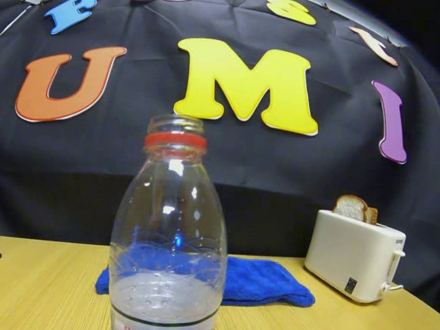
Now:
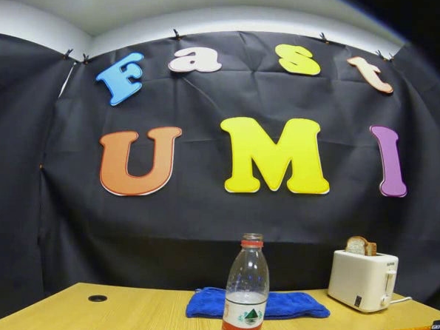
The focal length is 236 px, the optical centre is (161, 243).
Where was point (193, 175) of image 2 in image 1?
[132, 95]
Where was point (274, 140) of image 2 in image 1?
[249, 65]
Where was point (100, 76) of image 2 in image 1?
[50, 12]
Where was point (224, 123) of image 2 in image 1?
[183, 42]
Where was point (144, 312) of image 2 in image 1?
[34, 283]
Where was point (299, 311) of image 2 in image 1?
[272, 294]
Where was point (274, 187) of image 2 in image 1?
[244, 116]
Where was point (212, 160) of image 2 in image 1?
[161, 79]
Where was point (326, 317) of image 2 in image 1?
[309, 307]
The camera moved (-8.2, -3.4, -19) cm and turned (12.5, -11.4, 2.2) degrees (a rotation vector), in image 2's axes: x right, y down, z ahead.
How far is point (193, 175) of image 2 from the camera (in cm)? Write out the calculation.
Same point in image 1: (132, 95)
Lens distortion: too large to triangulate
Depth: about 67.8 cm
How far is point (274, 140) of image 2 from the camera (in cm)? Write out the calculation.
Same point in image 1: (249, 65)
Lens distortion: too large to triangulate
Depth: about 60.4 cm
